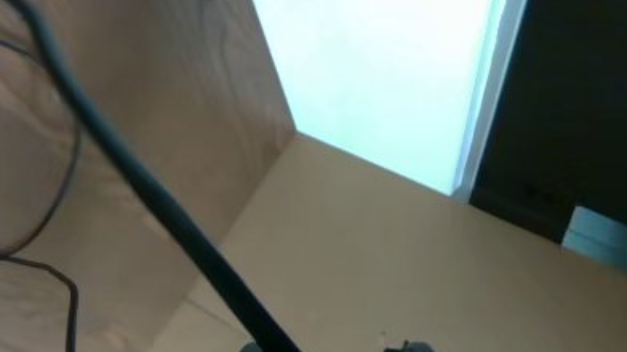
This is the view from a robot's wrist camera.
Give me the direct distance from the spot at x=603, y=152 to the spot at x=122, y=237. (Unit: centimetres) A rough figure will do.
89
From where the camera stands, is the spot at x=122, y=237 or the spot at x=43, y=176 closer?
spot at x=43, y=176
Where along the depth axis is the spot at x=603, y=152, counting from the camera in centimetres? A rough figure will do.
99
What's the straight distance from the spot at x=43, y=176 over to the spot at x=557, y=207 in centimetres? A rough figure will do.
85
